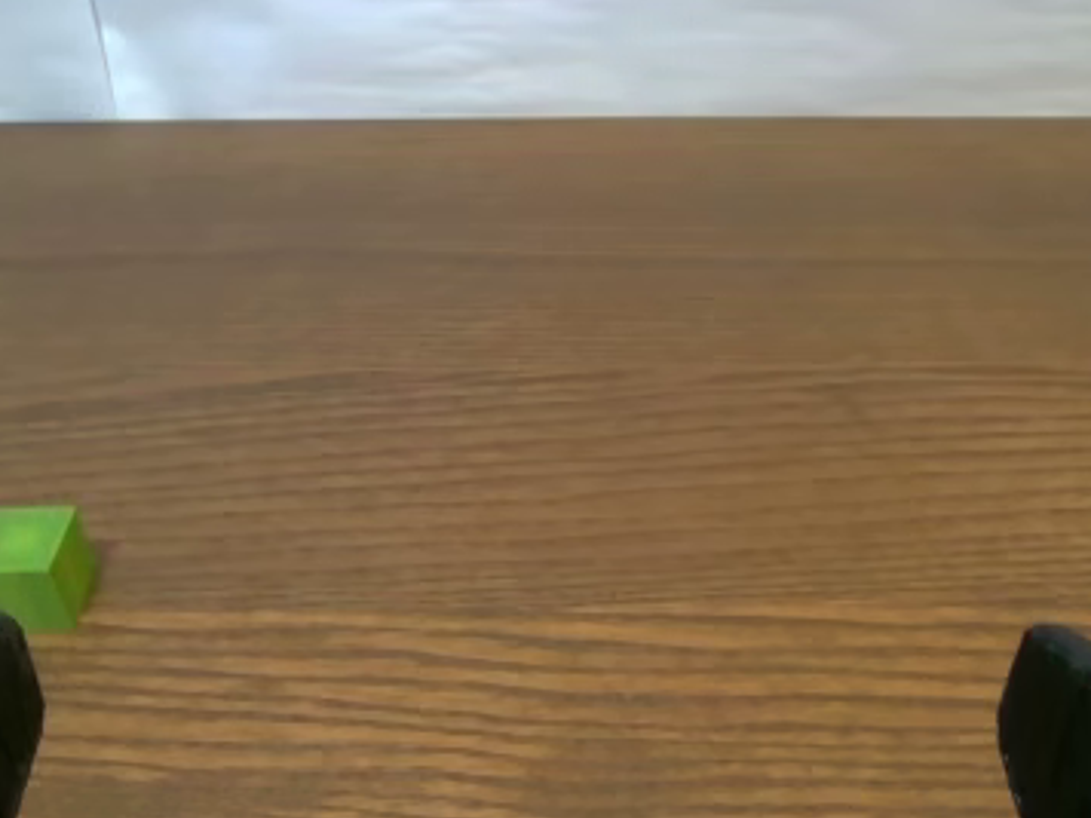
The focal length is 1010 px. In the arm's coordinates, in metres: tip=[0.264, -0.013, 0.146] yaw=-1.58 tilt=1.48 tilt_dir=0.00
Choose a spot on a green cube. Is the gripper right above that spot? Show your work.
Green cube: pixel (29, 568)
Spot straight below the gripper: below the image
Error right in the image ~ -0.143 m
Error up in the image ~ 0.138 m
Image right, in the arm's axes = (cos(yaw), sin(yaw)) = (cos(-1.58), sin(-1.58)) = (-0.009, -1.000)
Image up, in the arm's axes = (-sin(yaw), cos(yaw)) = (1.000, -0.009)
Move = error right * image right + error up * image up = -0.143 * (-0.009, -1.000) + 0.138 * (1.000, -0.009) = (0.139, 0.142) m
Goal = tip + move = (0.264, -0.013) + (0.139, 0.142) = (0.403, 0.129) m
Length of the move = sqrt(0.139**2 + 0.142**2) = 0.199 m
Lined up (within 0.02 m)? 0.199 >= 0.02, so no
